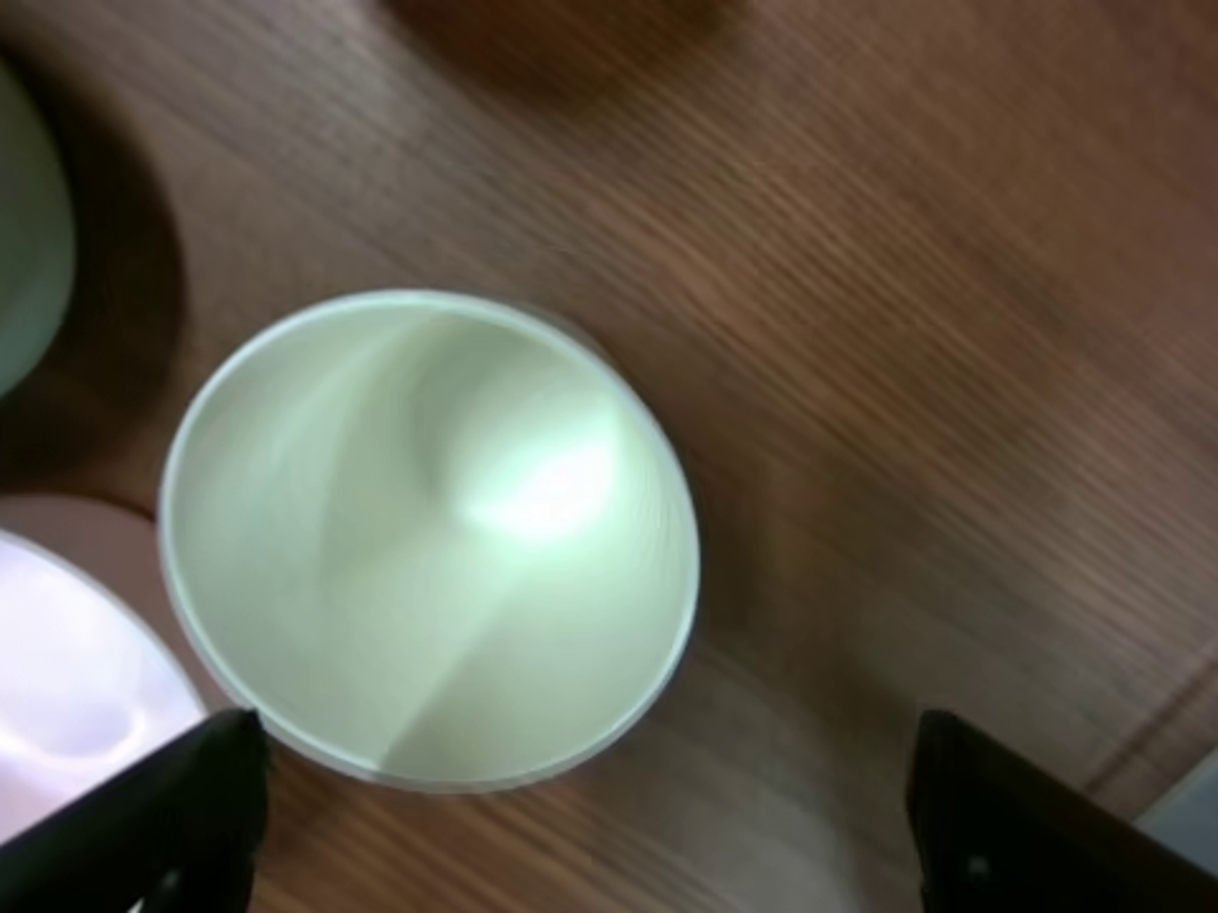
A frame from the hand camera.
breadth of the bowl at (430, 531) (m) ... 0.08
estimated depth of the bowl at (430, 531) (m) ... 0.20
